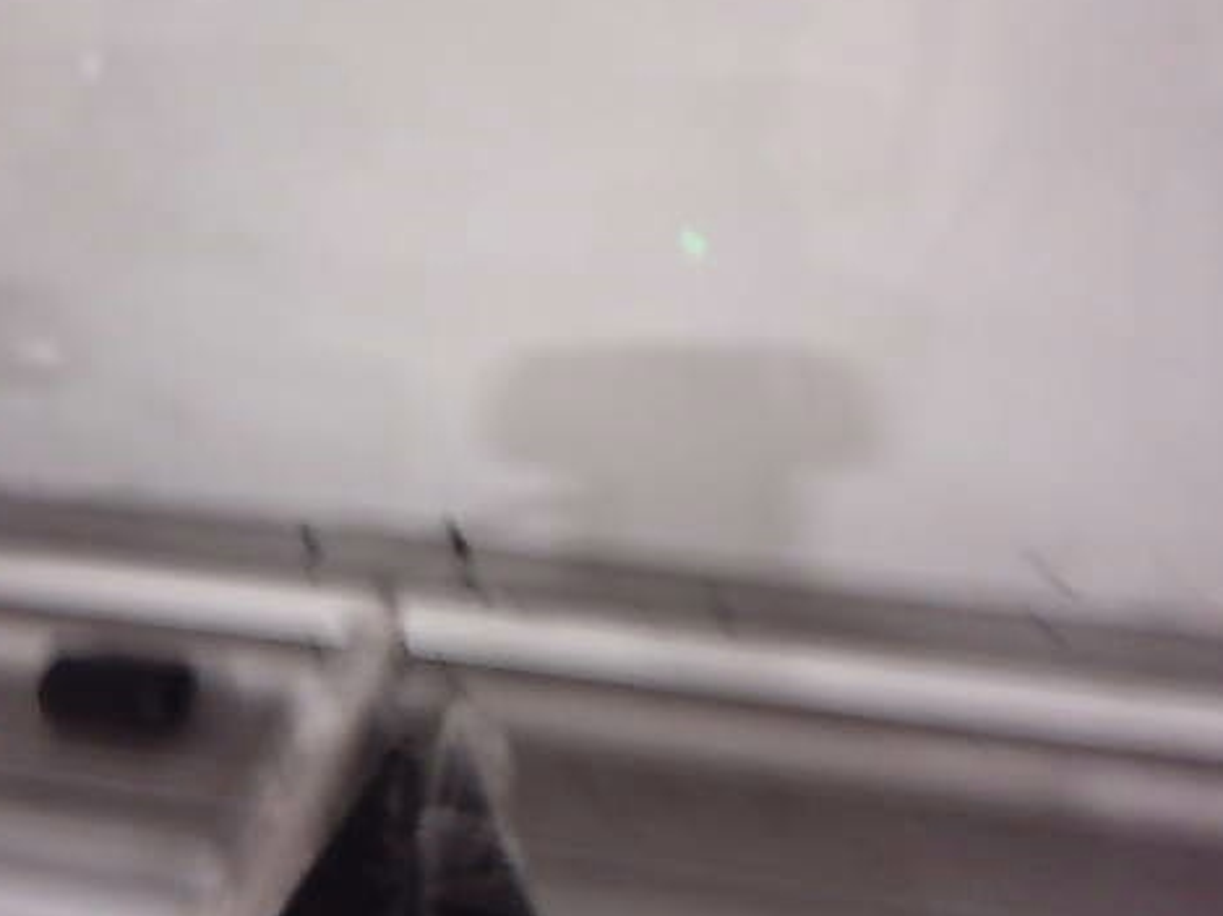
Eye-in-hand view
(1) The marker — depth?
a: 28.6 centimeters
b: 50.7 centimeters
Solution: a
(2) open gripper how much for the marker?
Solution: 2.2 centimeters
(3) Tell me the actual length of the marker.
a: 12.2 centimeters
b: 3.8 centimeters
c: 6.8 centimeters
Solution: b
